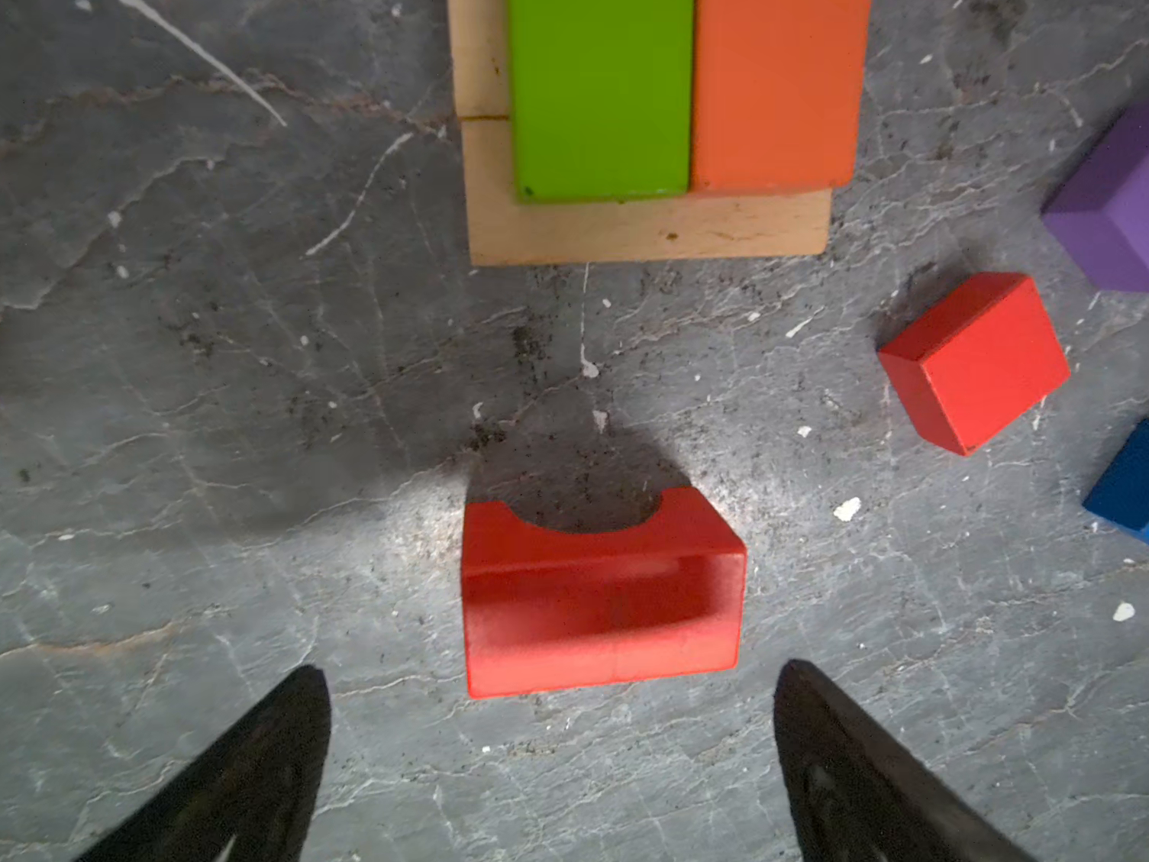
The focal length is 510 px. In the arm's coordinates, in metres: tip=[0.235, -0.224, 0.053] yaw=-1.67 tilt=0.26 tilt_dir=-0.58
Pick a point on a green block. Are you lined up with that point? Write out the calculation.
Green block: at (598, 28)
Spot straight below the gripper: (542, 651)
Error right in the image ~ 0.010 m
Error up in the image ~ 0.106 m
Image right, in the arm's axes = (cos(yaw), sin(yaw)) = (cos(-1.67), sin(-1.67)) = (-0.099, -0.995)
Image up, in the arm's axes = (-sin(yaw), cos(yaw)) = (0.995, -0.099)
Move = error right * image right + error up * image up = 0.010 * (-0.099, -0.995) + 0.106 * (0.995, -0.099) = (0.104, -0.020) m
New position = tip + move = (0.235, -0.224) + (0.104, -0.020) = (0.339, -0.244) m
Distance to move = sqrt(0.104**2 + (-0.020)**2) = 0.106 m
Lined up (within 0.02 m)? 0.106 >= 0.02, so no
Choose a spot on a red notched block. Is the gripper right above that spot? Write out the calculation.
Red notched block: at (582, 608)
Spot straight below the gripper: (542, 651)
Error right in the image ~ 0.009 m
Error up in the image ~ 0.009 m
Image right, in the arm's axes = (cos(yaw), sin(yaw)) = (cos(-1.67), sin(-1.67)) = (-0.099, -0.995)
Image up, in the arm's axes = (-sin(yaw), cos(yaw)) = (0.995, -0.099)
Move = error right * image right + error up * image up = 0.009 * (-0.099, -0.995) + 0.009 * (0.995, -0.099) = (0.008, -0.010) m
New position = tip + move = (0.235, -0.224) + (0.008, -0.010) = (0.243, -0.234) m
Distance to move = sqrt(0.008**2 + (-0.010)**2) = 0.013 m
Lined up (within 0.02 m)? 0.013 < 0.02, so yes
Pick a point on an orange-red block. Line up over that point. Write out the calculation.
Orange-red block: at (975, 363)
Spot straight below the gripper: (542, 651)
Error right in the image ~ 0.103 m
Error up in the image ~ 0.051 m
Image right, in the arm's axes = (cos(yaw), sin(yaw)) = (cos(-1.67), sin(-1.67)) = (-0.099, -0.995)
Image up, in the arm's axes = (-sin(yaw), cos(yaw)) = (0.995, -0.099)
Move = error right * image right + error up * image up = 0.103 * (-0.099, -0.995) + 0.051 * (0.995, -0.099) = (0.041, -0.108) m
New position = tip + move = (0.235, -0.224) + (0.041, -0.108) = (0.276, -0.332) m
Distance to move = sqrt(0.041**2 + (-0.108)**2) = 0.116 m
Lined up to begin with (within 0.02 m)? 0.116 >= 0.02, so no
